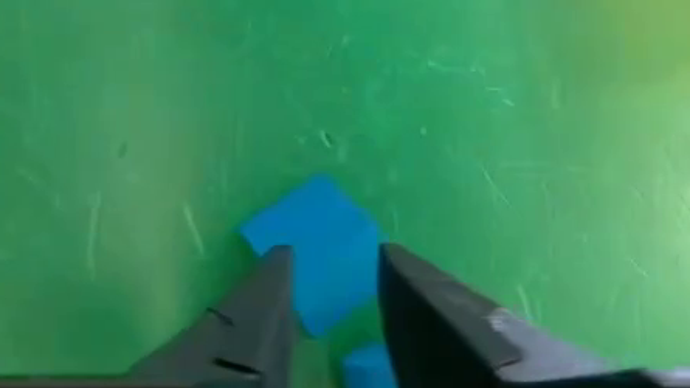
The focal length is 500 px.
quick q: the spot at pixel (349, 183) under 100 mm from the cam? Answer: No
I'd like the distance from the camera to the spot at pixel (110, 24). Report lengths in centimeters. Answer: 14.4 cm or so.
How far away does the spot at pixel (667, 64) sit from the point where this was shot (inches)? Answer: Roughly 7.5 in from the viewpoint.
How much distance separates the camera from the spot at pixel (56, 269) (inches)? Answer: Looks like 5.3 in.
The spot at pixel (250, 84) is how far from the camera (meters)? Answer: Approximately 0.153 m.
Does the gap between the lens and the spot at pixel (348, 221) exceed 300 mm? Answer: No
